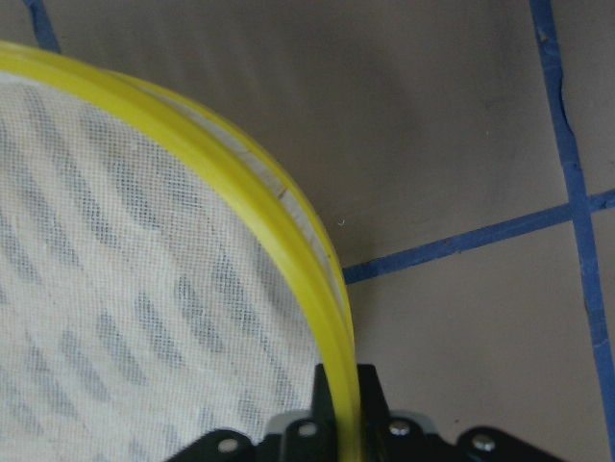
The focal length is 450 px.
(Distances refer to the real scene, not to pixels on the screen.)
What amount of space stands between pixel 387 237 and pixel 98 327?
149 mm

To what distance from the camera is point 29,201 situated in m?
0.156

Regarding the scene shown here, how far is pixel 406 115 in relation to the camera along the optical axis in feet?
0.762

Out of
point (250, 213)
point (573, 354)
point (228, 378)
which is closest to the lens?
point (250, 213)

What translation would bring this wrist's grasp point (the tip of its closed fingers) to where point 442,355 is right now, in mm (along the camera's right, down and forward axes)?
(66, 15, 102)

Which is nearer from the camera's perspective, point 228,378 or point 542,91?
point 228,378

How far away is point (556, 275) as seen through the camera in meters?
0.251

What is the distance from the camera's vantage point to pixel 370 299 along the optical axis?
0.835 ft

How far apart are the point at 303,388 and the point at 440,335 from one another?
0.126 m

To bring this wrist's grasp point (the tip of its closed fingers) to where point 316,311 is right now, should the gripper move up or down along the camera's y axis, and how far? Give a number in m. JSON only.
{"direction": "up", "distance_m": 0.037}

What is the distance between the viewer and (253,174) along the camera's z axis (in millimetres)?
116

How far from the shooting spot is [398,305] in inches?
10.06

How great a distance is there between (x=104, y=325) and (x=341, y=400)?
9.7 centimetres

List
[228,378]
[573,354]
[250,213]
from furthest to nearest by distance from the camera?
1. [573,354]
2. [228,378]
3. [250,213]

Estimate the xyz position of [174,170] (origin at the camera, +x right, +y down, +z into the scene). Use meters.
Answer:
(-0.044, -0.020, 0.147)

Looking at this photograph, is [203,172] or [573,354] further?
[573,354]

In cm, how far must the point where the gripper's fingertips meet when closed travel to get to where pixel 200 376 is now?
5.3

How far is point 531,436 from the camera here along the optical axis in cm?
27.4

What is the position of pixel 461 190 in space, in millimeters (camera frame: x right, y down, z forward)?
(82, -22, 241)

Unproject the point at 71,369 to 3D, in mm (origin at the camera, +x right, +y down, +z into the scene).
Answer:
(-93, 54, 174)

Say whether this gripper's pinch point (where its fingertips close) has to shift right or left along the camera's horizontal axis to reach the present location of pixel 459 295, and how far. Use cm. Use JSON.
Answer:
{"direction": "right", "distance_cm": 7.4}

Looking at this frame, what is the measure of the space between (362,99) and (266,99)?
1.95 inches

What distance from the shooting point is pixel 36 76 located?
0.117m

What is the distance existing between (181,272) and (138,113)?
64 mm

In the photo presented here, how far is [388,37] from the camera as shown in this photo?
0.734ft
